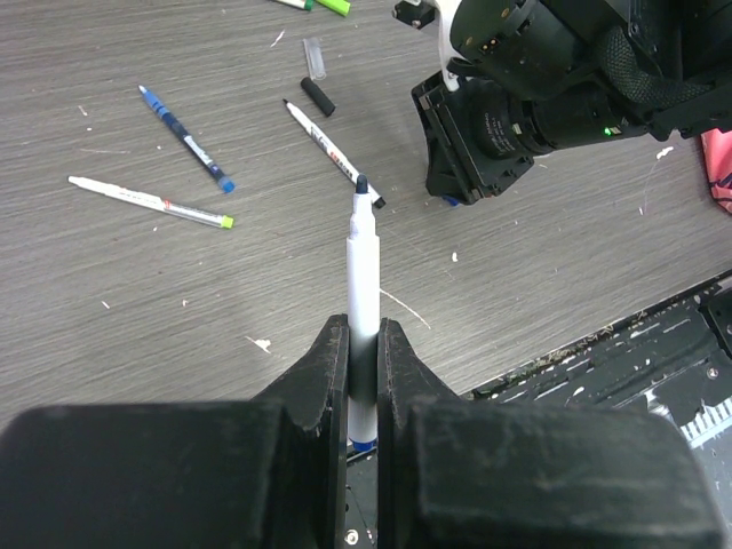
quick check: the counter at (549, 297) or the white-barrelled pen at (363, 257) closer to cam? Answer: The white-barrelled pen
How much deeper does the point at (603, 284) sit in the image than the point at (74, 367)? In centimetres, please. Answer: 12.9 cm
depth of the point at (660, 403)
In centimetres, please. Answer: 43.0 cm
